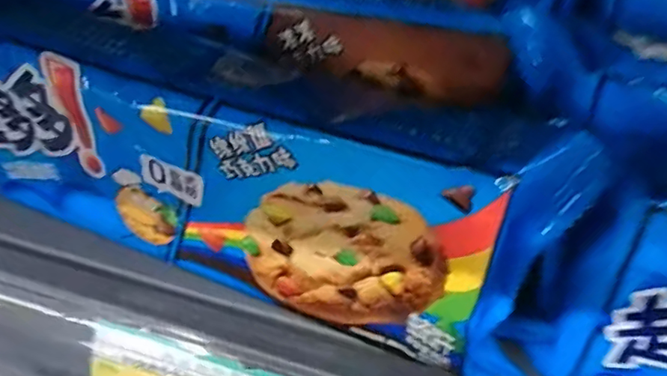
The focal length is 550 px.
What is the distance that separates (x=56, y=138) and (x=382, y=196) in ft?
0.360

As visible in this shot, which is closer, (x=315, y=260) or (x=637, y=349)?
(x=637, y=349)

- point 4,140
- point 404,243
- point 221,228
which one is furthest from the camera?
point 4,140

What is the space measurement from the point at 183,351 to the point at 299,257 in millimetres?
57

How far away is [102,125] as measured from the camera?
0.157 meters

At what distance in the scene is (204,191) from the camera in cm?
15.8

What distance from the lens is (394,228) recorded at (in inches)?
5.29

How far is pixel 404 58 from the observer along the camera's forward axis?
166mm

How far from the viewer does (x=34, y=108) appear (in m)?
0.169

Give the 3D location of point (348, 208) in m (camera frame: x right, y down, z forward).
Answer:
(0.004, 0.005, 0.137)

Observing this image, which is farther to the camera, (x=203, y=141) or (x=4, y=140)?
(x=4, y=140)

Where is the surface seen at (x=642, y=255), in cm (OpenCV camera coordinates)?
(6.6, 1.4, 11.4)

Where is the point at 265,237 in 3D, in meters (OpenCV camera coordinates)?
(-0.019, 0.014, 0.158)

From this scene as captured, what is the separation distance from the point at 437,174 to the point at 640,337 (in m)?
0.064

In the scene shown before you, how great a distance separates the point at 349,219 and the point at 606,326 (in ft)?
0.218

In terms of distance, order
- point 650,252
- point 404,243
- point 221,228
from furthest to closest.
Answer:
point 221,228 → point 404,243 → point 650,252

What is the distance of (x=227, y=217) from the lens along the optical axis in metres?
0.158

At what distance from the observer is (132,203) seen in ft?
0.578

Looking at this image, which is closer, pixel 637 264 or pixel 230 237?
pixel 637 264

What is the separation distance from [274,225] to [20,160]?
101mm

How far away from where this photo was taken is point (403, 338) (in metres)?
0.153

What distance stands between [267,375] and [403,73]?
102 millimetres

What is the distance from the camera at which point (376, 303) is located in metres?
0.153
